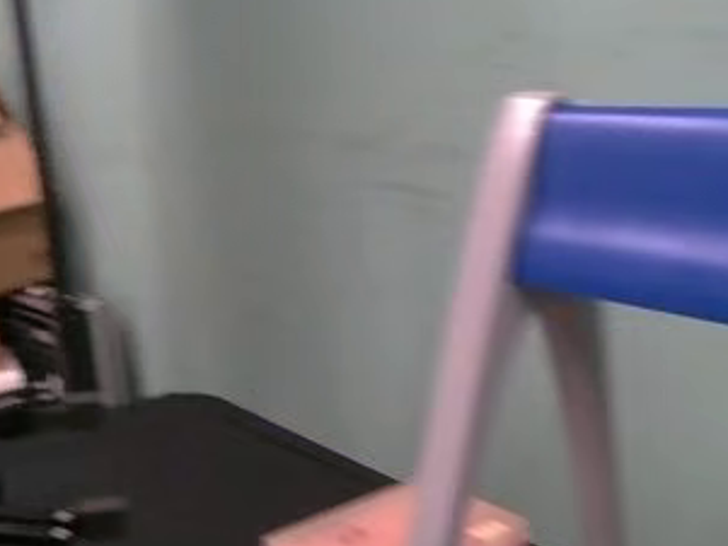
Depth to point (313,409), please. Use mm. Format: JSON
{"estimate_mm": 1279}
For point (584,264) and point (260,196), which is farther from the camera? Format: JSON
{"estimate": "point (260,196)"}
How far is point (260,196) located from point (380,211) in mm? Format: JSON
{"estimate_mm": 261}
Need depth of point (540,457) from the camera. Use mm. Format: JSON
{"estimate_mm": 950}
Tell me the distance between the camera and point (160,76). Use mm. Format: JSON
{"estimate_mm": 1455}
Checking: how far is point (349,310) from my camera right now in mm? Format: JSON
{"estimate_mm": 1168}
